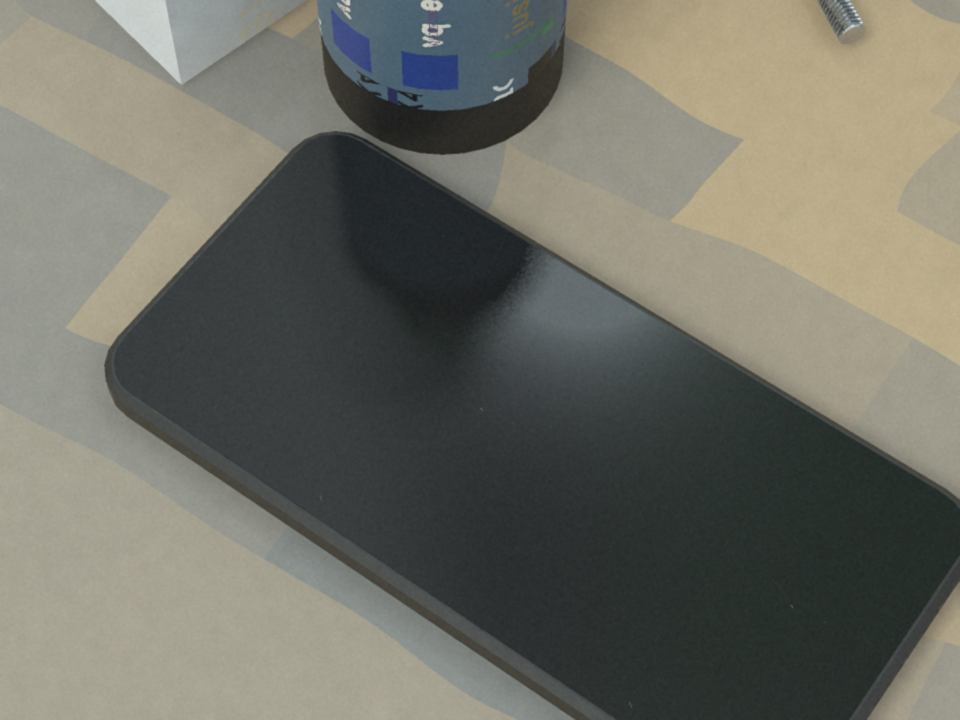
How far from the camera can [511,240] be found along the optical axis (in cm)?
41.6

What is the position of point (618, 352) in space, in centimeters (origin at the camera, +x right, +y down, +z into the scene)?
(2.6, -0.1, 40.4)

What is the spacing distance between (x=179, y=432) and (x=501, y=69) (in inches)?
3.63

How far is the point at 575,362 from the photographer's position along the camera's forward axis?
0.403 m

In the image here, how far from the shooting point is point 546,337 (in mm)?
406

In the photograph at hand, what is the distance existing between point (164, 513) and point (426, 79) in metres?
0.095

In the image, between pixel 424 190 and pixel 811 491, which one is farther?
pixel 424 190

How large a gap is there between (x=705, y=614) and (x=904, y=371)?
0.221 ft

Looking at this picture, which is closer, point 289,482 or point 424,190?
point 289,482

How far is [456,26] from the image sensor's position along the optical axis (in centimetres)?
40.1

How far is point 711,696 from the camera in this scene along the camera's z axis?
0.371 metres

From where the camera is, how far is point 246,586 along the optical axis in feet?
1.278

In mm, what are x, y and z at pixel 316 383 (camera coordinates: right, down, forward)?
(-30, 4, 401)

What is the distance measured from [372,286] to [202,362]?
0.115 feet

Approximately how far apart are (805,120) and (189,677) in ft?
0.546

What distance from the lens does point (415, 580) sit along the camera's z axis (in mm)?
381

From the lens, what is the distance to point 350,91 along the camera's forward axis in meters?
0.431

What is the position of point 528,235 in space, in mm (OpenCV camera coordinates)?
(9, -24, 427)

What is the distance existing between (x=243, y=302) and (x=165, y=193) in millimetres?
36

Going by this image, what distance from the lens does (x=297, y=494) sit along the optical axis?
0.389 meters
